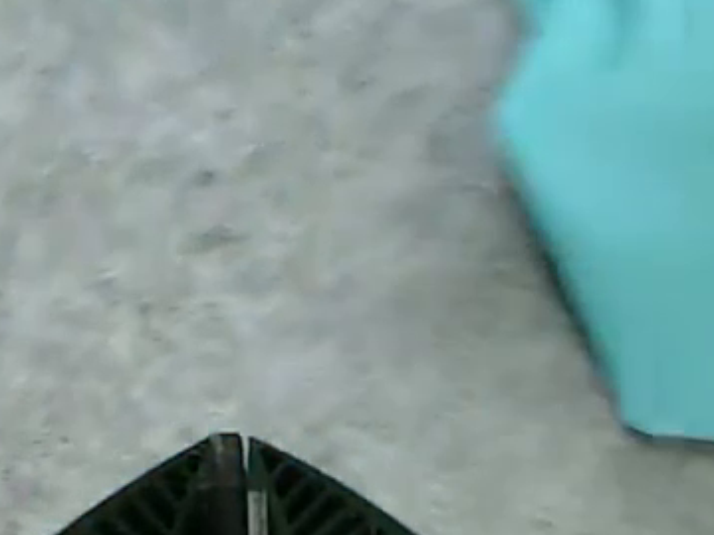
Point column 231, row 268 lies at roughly 195mm from the camera.
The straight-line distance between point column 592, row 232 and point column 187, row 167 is 85mm.
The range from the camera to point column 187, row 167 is 193mm.
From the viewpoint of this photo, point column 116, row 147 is 191mm away.
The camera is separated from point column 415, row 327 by 199mm.
